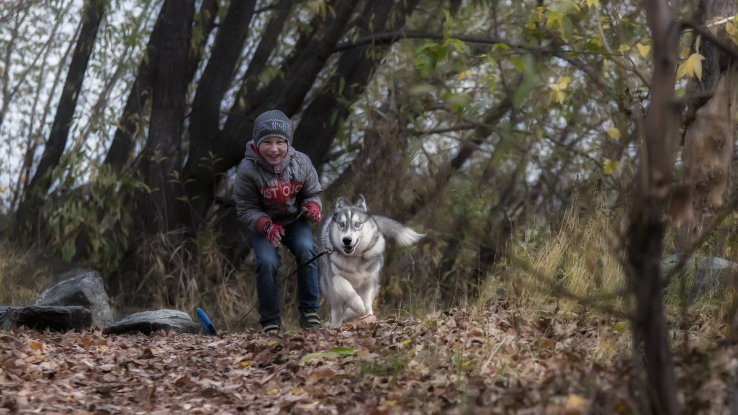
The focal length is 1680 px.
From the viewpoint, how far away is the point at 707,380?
24.5 feet

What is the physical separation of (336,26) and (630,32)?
4986 mm

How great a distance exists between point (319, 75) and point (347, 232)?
34.0 ft

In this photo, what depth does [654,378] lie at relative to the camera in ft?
19.5

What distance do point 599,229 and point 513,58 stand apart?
2080 mm

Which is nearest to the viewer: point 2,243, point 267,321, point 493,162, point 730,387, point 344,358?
point 493,162

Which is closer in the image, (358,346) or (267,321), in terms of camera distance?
(358,346)

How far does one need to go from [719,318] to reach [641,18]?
30.8ft

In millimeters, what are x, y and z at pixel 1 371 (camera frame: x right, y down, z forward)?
(-2317, 1031, 10578)

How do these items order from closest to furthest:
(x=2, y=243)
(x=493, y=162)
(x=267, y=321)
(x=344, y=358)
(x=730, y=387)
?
(x=493, y=162) → (x=730, y=387) → (x=344, y=358) → (x=267, y=321) → (x=2, y=243)

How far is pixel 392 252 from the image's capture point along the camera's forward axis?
21.8m

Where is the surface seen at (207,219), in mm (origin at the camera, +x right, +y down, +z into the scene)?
(-2351, 179, 24437)

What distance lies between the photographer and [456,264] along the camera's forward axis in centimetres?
2183

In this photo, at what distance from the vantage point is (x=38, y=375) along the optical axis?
10.7 meters

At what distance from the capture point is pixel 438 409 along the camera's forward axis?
8.13m

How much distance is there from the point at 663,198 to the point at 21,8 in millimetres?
20907

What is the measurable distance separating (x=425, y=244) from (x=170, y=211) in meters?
3.47

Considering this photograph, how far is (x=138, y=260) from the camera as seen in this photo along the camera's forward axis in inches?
890

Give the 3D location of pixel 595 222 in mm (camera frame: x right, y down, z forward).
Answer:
(1382, 94, 10234)

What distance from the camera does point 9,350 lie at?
11711 mm

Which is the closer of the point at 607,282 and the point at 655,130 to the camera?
the point at 655,130

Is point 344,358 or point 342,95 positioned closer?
point 344,358

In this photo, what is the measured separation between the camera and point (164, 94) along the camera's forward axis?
2259 centimetres
